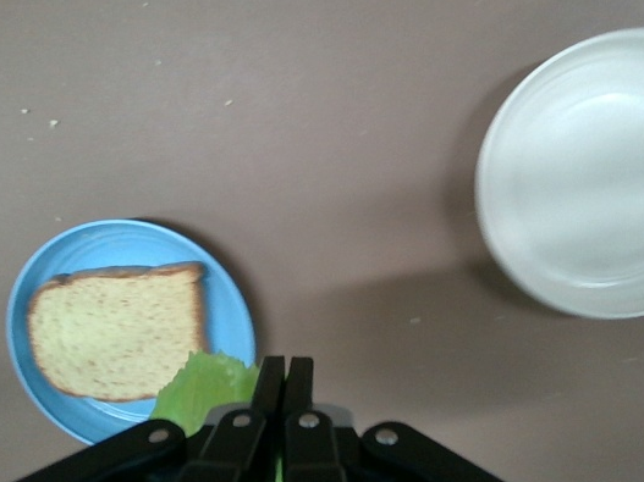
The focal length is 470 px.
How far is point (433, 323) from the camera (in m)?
0.381
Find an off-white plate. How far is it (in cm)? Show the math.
Position in the image: (593, 172)
Opposite edges: (592, 38), (592, 316)
Span in pixels = 316 - 38 = 278 px
Actual span: about 19.7 cm
Depth = focal length * actual span / span in pixels = 470 * 19.7 / 278 = 33.3 cm
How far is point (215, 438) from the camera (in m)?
0.110
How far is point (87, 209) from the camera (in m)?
0.387
